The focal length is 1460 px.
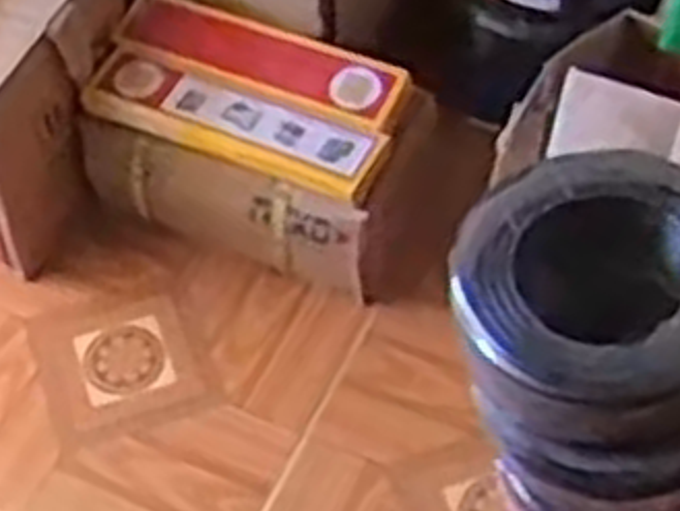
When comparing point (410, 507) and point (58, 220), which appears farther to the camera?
point (58, 220)

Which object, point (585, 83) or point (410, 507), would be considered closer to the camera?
point (585, 83)

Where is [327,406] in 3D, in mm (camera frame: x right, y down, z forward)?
(-12, 144, 1401)

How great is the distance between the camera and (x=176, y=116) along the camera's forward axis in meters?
1.405

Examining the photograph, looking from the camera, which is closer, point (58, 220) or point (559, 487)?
point (559, 487)

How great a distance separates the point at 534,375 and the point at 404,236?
39.0 centimetres

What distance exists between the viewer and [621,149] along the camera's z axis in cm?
118.6

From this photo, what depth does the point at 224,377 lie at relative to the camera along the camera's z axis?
4.677 ft

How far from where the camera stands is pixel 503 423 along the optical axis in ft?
3.681

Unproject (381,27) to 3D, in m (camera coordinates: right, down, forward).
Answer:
(0.042, -0.234, 1.508)

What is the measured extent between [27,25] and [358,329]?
1.440 ft

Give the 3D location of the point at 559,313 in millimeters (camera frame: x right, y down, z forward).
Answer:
(178, 47, 1208)

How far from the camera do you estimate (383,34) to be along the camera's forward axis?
4.966 feet

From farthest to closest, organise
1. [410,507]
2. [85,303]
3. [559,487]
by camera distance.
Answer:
1. [85,303]
2. [410,507]
3. [559,487]

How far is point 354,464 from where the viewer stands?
4.505 ft

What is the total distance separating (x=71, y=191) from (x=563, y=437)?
0.617 metres

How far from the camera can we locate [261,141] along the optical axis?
4.575 feet

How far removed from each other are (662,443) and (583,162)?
0.745 feet

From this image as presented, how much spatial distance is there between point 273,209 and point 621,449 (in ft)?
1.423

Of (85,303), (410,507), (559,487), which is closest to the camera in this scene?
(559,487)

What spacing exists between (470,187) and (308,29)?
22.7 centimetres

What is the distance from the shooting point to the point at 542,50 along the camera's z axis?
5.030 feet

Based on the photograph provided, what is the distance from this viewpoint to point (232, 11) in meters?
1.494
